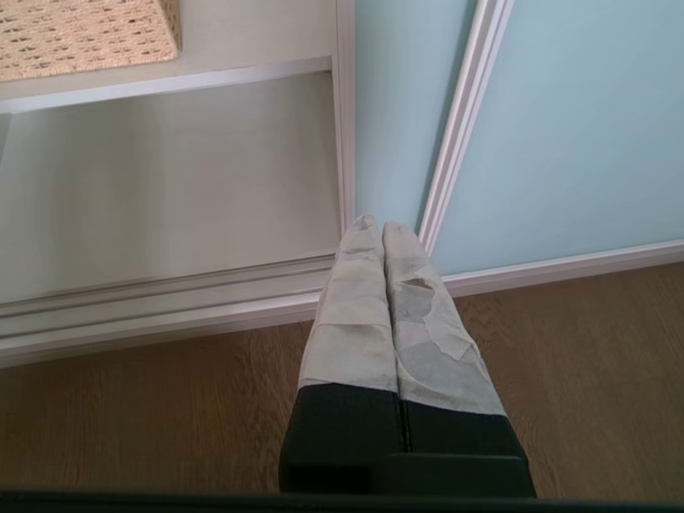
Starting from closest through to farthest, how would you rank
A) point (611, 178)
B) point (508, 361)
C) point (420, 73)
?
point (420, 73), point (611, 178), point (508, 361)

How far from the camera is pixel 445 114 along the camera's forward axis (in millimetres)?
515

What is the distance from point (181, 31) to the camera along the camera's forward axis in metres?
0.51

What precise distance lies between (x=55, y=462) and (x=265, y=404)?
0.38 metres

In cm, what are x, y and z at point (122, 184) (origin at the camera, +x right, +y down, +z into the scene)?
(-46.6, -15.3, 97.2)

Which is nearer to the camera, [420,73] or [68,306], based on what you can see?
[420,73]

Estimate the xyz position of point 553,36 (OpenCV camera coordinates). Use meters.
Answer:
(0.187, -0.195, 0.409)

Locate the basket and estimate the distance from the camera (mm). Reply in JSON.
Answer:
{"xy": [19, 35], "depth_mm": 444}

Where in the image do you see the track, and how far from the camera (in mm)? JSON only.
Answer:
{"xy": [127, 313], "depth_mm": 840}

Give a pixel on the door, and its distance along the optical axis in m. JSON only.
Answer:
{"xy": [589, 121], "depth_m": 0.523}

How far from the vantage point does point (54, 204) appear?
0.95m

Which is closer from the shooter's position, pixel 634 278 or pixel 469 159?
pixel 469 159

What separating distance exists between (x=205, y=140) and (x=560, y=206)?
733 mm

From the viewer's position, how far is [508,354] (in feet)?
2.91

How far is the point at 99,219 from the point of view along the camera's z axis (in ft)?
3.06

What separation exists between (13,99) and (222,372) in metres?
0.56

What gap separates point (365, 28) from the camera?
16.08 inches

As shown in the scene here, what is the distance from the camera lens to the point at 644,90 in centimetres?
49.2

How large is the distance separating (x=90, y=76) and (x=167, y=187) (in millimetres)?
489

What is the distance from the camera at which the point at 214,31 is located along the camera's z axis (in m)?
0.51

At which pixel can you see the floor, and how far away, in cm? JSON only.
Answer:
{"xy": [626, 370], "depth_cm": 88.6}
